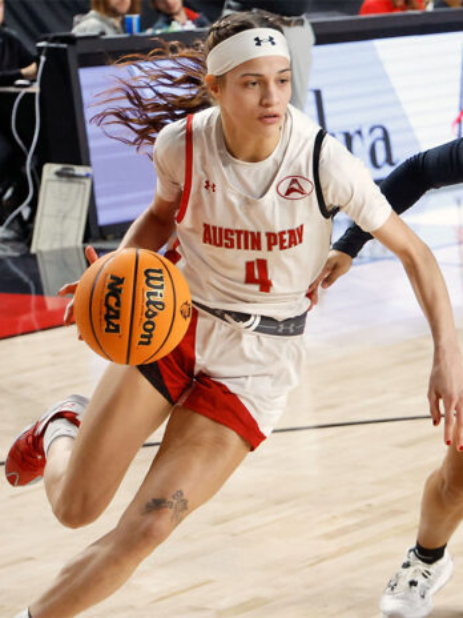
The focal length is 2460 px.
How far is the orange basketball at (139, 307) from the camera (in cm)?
605.8
